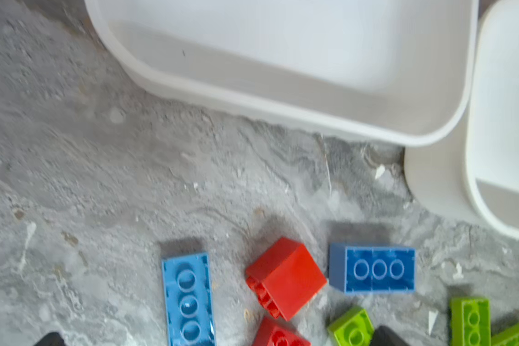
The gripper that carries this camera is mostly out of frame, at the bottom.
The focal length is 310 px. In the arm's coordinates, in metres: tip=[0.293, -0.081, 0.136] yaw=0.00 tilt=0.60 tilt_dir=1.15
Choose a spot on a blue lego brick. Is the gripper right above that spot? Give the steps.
Blue lego brick: at (186, 270)
Where the gripper would land: (172, 263)
Gap right in the image: about 0.010 m
Gap up in the image: about -0.004 m
Image right, in the arm's axes = (cos(yaw), sin(yaw)) = (cos(0.00), sin(0.00)) = (1.000, 0.000)
Image up, in the arm's axes = (-sin(yaw), cos(yaw)) = (0.000, 1.000)
Move = gap right * image right + gap up * image up = 0.010 * (1.000, 0.000) + (-0.004) * (0.000, 1.000) = (0.010, -0.004) m
New position = tip + move = (0.293, -0.081) + (0.010, -0.004) = (0.303, -0.085) m
Distance to move = sqrt(0.010^2 + (-0.004)^2) = 0.011 m
Lined up (within 0.02 m)? 0.011 < 0.02, so yes
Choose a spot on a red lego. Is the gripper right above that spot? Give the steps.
Red lego: at (285, 278)
Where the gripper would land: (172, 263)
Gap right in the image: about 0.071 m
Gap up in the image: about -0.009 m
Image right, in the arm's axes = (cos(yaw), sin(yaw)) = (cos(0.00), sin(0.00)) = (1.000, 0.000)
Image up, in the arm's axes = (-sin(yaw), cos(yaw)) = (0.000, 1.000)
Move = gap right * image right + gap up * image up = 0.071 * (1.000, 0.000) + (-0.009) * (0.000, 1.000) = (0.071, -0.009) m
New position = tip + move = (0.293, -0.081) + (0.071, -0.009) = (0.364, -0.090) m
Distance to move = sqrt(0.071^2 + (-0.009)^2) = 0.072 m
Lined up (within 0.02 m)? 0.072 >= 0.02, so no
